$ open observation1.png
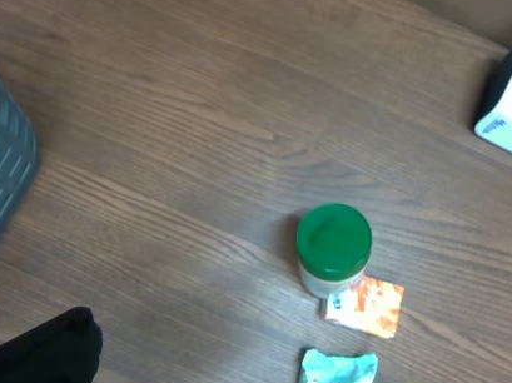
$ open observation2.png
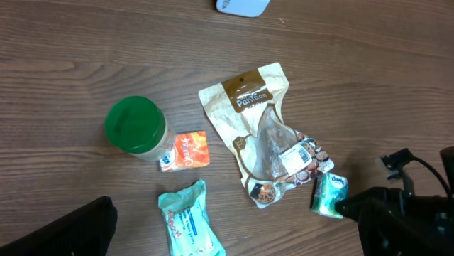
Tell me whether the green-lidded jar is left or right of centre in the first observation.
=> Right
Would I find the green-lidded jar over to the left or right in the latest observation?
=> Left
